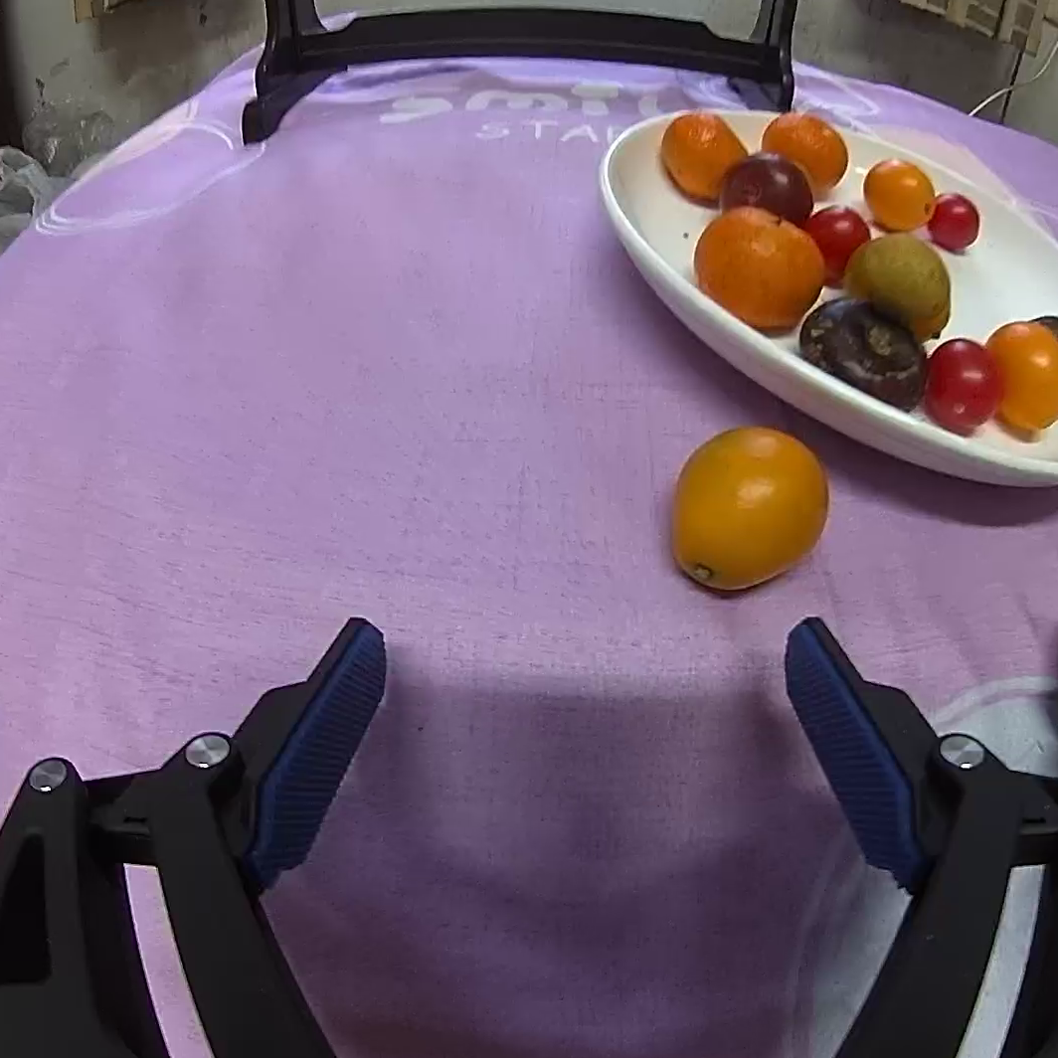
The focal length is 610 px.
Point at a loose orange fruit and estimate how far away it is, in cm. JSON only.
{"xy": [749, 505], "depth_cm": 12.9}
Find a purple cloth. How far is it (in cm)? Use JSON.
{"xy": [293, 371], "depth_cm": 18.0}
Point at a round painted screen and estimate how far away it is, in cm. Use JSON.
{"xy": [533, 45], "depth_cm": 34.4}
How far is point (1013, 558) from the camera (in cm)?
15.7
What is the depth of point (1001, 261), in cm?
26.2
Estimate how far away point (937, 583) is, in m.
0.151
